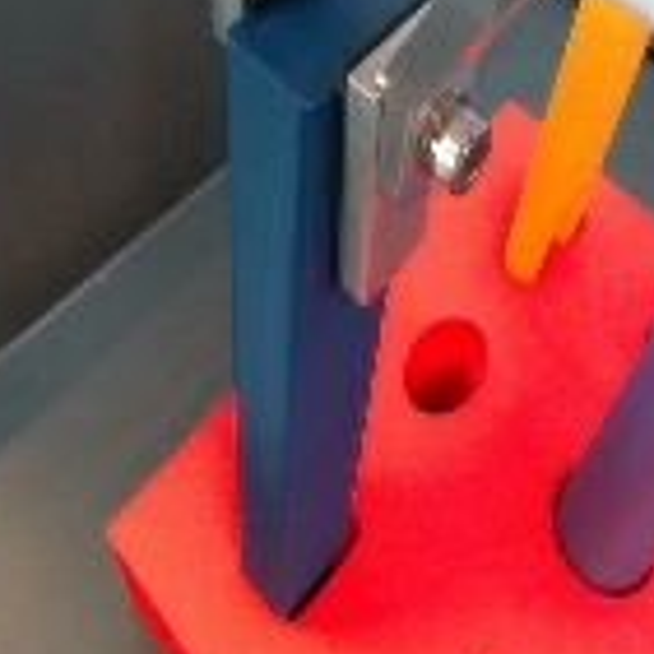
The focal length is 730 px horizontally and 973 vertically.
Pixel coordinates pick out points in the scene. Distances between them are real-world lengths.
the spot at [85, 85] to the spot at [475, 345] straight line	18 cm
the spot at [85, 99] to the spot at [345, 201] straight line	22 cm
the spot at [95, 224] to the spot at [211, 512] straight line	14 cm
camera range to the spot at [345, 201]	13 cm
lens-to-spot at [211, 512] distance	24 cm
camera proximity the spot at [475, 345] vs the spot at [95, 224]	the spot at [475, 345]
